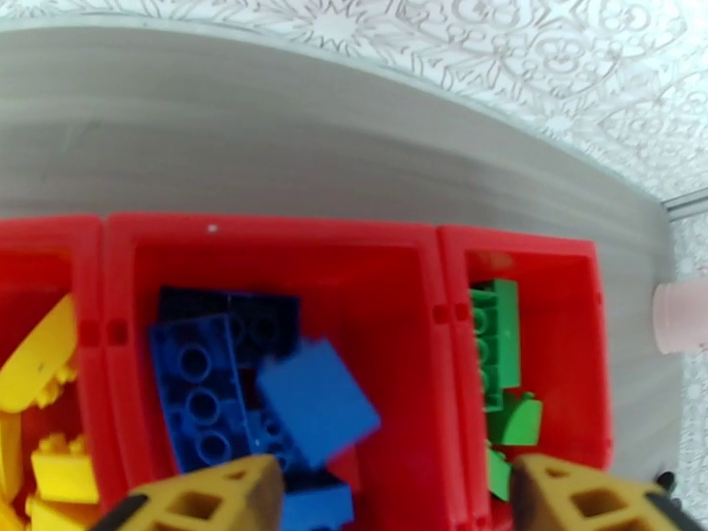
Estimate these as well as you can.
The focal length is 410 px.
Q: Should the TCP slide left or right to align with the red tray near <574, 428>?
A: I'm going with right.
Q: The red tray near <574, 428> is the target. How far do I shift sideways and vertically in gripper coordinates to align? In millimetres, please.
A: Go 114 millimetres to the right and 95 millimetres down.
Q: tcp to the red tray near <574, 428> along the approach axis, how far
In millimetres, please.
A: Something like 94 millimetres.
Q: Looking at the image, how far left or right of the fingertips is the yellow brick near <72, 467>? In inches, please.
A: About 4.9 inches to the left.
